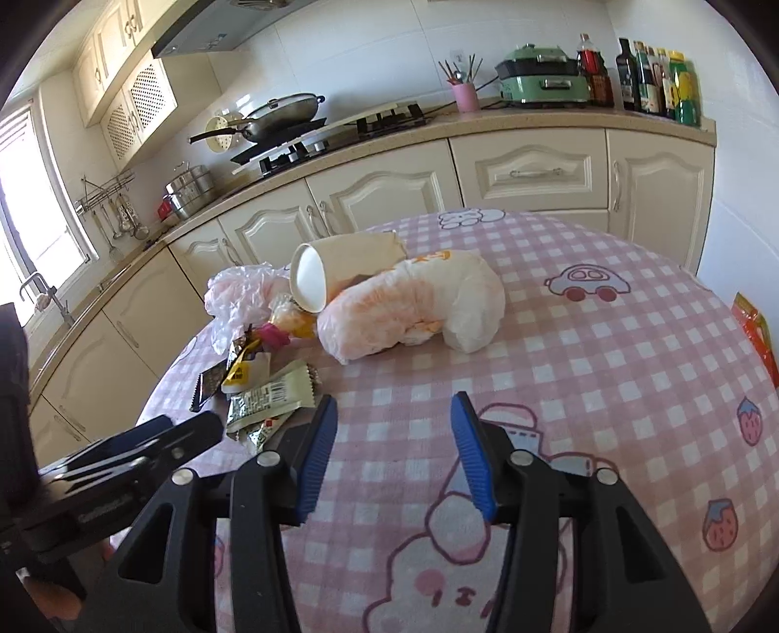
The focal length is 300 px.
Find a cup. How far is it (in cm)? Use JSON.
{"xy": [325, 267], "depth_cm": 20.1}
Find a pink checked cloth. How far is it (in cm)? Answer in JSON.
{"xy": [615, 361], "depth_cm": 14.1}
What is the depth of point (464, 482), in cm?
12.6
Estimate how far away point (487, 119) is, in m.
0.55
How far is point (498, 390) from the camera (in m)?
0.16
